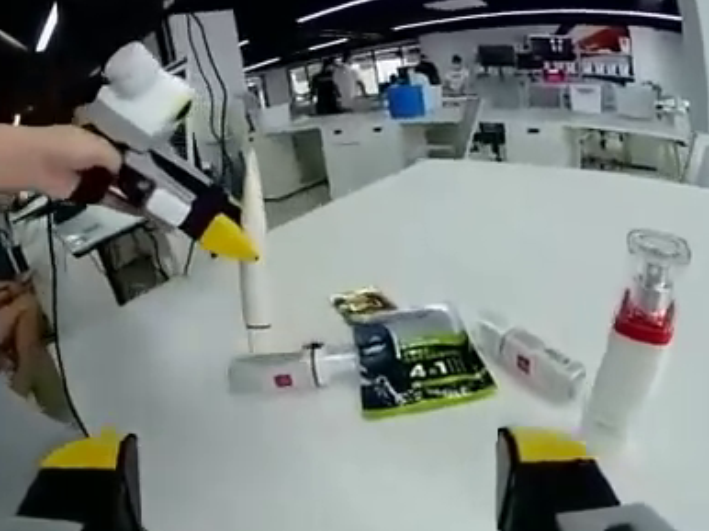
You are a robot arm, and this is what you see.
### What's the z-distance of point (625, 160) from the camera?
[A] 217 cm
[B] 358 cm
[B]

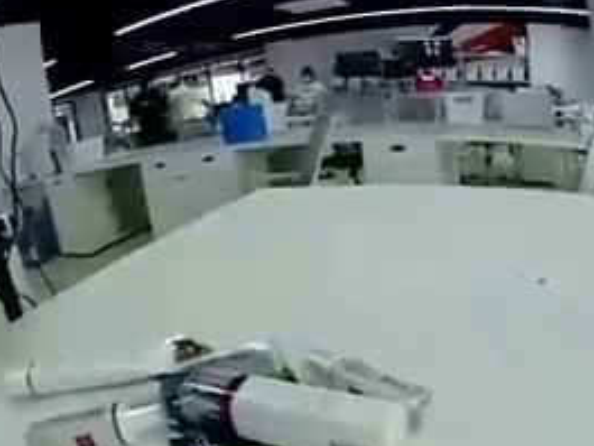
### What's the z-distance of point (52, 397) from the camera?
[A] 20 cm
[B] 41 cm
[C] 83 cm
[D] 169 cm
[B]

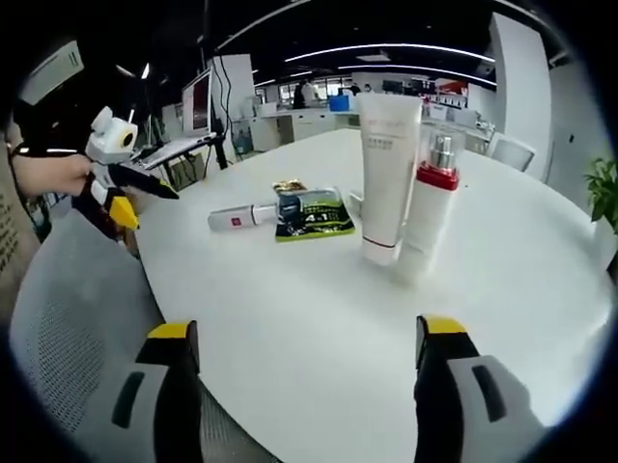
### What's the z-distance of point (471, 254) from the camera?
[A] 22 cm
[B] 12 cm
[A]

